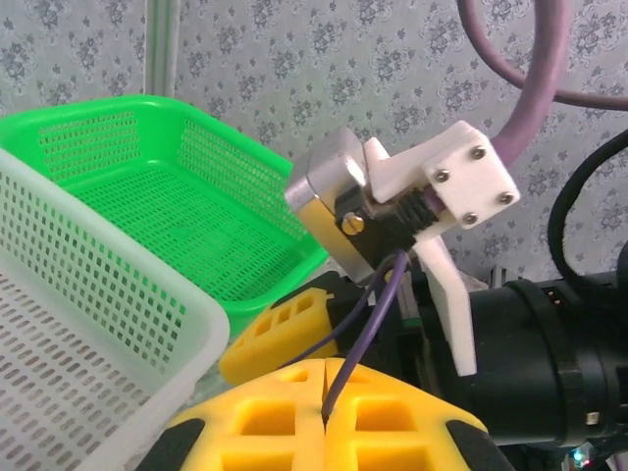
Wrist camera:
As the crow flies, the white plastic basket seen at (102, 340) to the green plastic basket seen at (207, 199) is 26.2 cm.
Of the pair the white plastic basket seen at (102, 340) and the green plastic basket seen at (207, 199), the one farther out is the green plastic basket.
